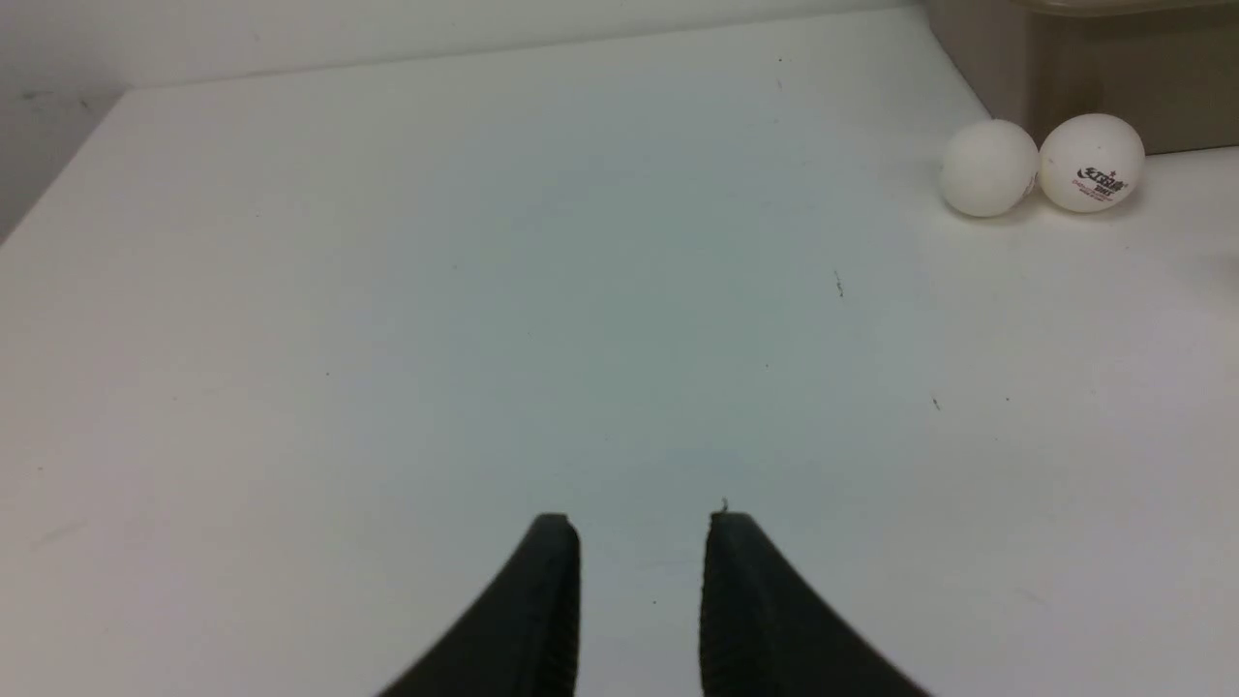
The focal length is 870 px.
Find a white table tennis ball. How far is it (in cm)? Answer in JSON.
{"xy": [1090, 148], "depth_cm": 34.3}
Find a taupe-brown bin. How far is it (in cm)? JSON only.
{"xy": [1060, 59], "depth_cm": 33.9}
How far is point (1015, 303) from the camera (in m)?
0.333
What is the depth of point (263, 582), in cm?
27.2
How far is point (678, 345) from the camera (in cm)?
33.2
